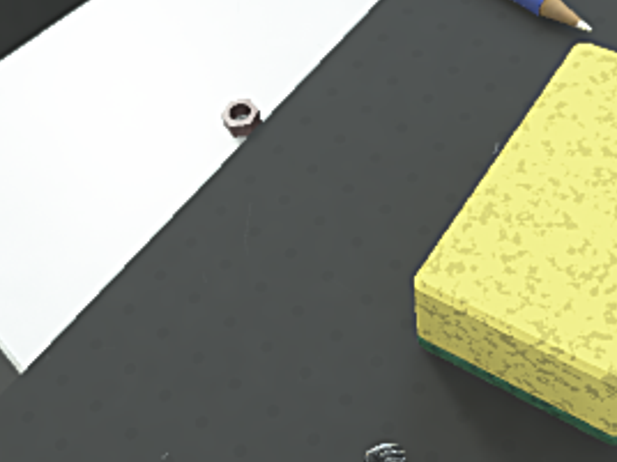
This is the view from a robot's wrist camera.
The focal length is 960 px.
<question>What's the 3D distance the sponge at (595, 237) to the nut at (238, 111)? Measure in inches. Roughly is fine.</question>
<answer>6in</answer>
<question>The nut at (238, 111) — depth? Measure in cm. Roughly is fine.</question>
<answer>37cm</answer>
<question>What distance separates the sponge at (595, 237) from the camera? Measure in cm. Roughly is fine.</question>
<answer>27cm</answer>
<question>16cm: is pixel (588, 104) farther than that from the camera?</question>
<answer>yep</answer>
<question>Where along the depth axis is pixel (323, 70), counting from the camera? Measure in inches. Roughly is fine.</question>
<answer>15in</answer>
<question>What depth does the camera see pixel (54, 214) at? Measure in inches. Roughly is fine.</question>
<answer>14in</answer>
